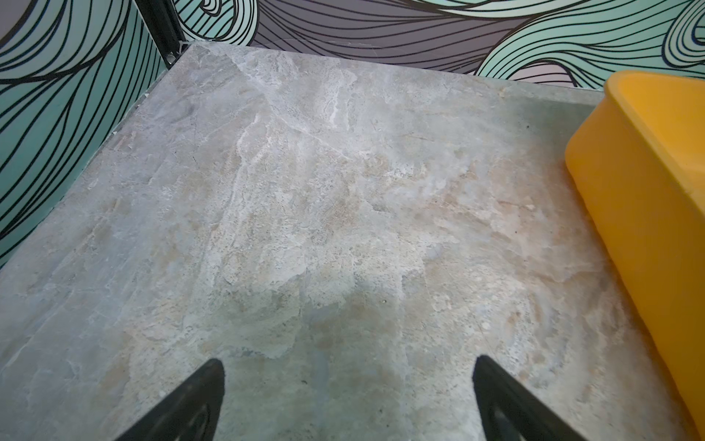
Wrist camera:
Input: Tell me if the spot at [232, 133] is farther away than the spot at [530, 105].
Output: no
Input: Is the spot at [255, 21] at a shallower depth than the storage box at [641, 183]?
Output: no
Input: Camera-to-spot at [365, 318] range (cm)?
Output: 16.1
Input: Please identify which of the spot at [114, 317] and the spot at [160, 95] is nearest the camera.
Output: spot at [114, 317]
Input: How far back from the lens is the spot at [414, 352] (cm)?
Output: 15.2
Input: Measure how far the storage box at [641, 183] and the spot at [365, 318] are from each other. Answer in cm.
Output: 20.8
